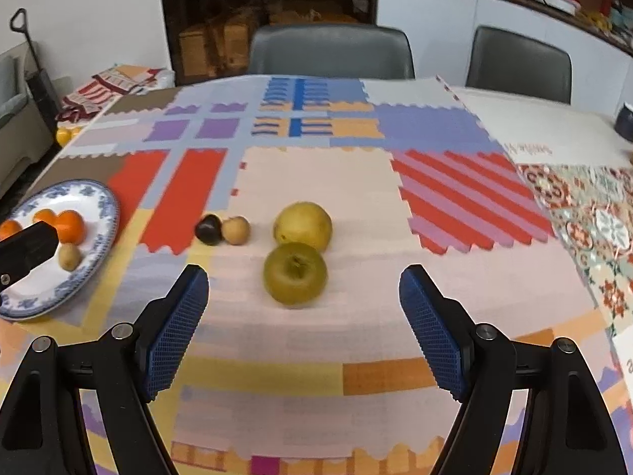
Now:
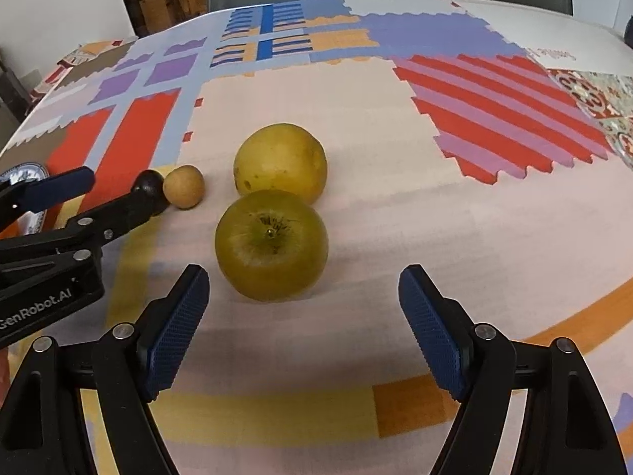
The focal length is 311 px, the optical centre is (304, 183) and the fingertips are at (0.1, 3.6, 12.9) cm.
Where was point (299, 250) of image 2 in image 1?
[312, 278]
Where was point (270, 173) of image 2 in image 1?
[298, 232]
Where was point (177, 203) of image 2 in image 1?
[229, 240]
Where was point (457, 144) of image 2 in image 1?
[423, 224]
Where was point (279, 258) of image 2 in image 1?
[301, 280]
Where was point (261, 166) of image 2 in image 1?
[293, 227]
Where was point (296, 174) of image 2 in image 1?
[314, 235]
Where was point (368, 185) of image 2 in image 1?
[357, 245]
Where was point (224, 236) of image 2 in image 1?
[269, 265]
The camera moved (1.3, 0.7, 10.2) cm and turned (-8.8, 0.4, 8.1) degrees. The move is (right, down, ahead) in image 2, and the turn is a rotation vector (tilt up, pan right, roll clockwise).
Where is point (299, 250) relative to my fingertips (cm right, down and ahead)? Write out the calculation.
In image 1: (312, 278)
Lens distortion: too large to triangulate
Estimated depth ≈ 11.5 cm
Right of the camera = (x - centre x) · depth / focal length = (299 - 304) · 11.5 / 311 = -0.2 cm
Down from the camera = (y - centre y) · depth / focal length = (250 - 183) · 11.5 / 311 = 2.5 cm
Offset = (right, down, depth) - fingertips = (-0.2, 2.5, 11.5) - (0.1, 3.6, 12.9) = (-0.3, -1.1, -1.4) cm
If I closed now, would that point be between the fingertips? maybe
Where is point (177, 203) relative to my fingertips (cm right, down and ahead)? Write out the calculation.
In image 1: (229, 240)
Lens distortion: too large to triangulate
Estimated depth ≈ 17.8 cm
Right of the camera ≈ -7.7 cm
Down from the camera ≈ 1.2 cm
Offset = (right, down, depth) - fingertips = (-7.7, 1.2, 17.8) - (0.1, 3.6, 12.9) = (-7.8, -2.4, 4.9) cm
If I closed now, would that point be between the fingertips? no
